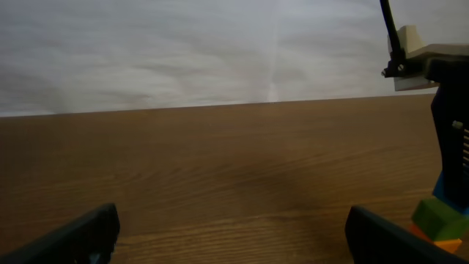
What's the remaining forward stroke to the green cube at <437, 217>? 9.8cm
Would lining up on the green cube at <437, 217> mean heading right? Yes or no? yes
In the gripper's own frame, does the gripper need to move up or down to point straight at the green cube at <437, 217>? down
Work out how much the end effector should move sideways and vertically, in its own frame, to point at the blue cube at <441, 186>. 18.3cm right and 6.3cm down
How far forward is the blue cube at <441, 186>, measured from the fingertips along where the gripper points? 10.8cm
